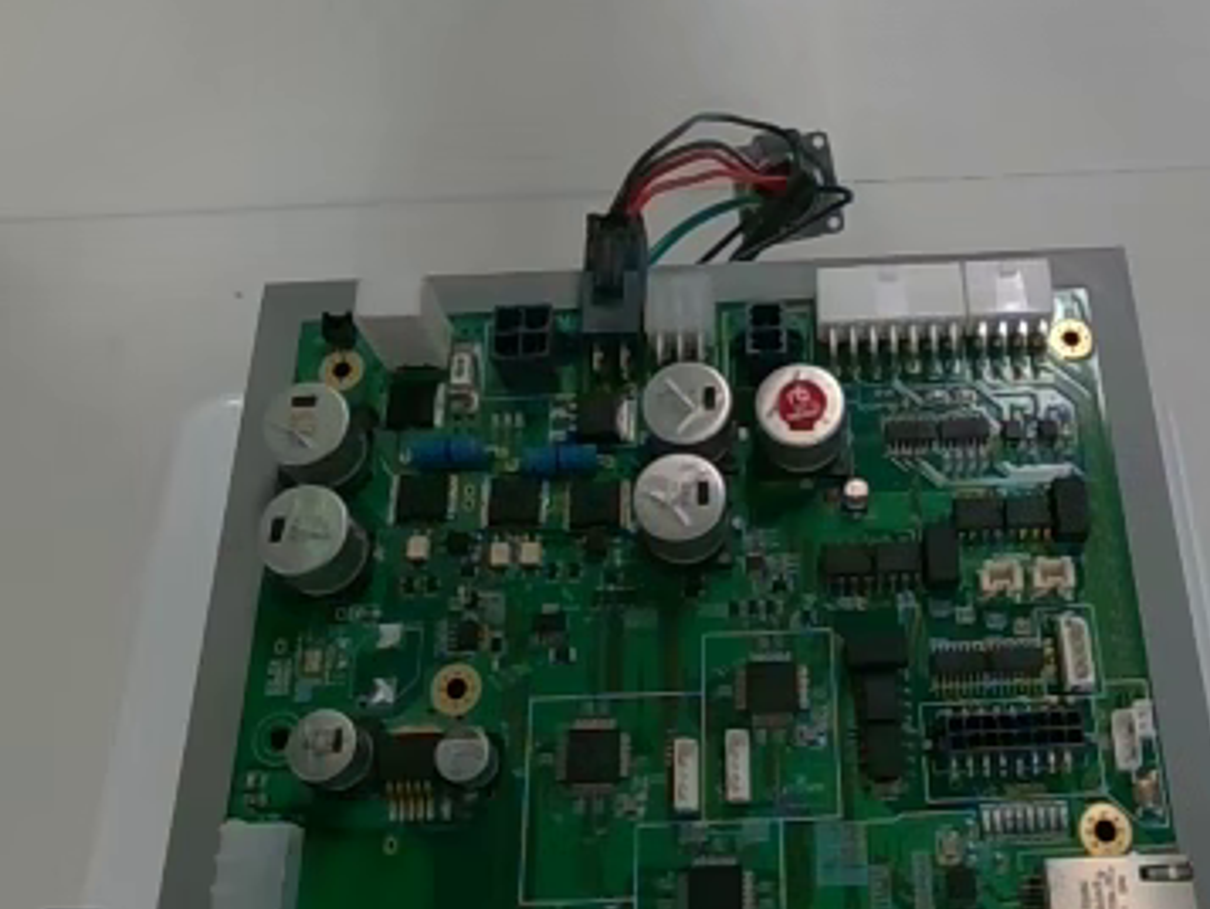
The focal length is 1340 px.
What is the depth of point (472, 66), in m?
0.516
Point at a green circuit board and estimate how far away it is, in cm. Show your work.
Pixel: (923, 730)
Edge pixels: (249, 681), (1143, 645)
Size in the image = √((1143 − 249)² + (681 − 645)²) = 895 px
Real size ≈ 17.1 cm
Depth = focal length × real size / size in the image = 1340 × 17.1 / 895 = 25.6 cm
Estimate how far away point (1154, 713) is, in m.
0.248
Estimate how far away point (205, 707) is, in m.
0.254
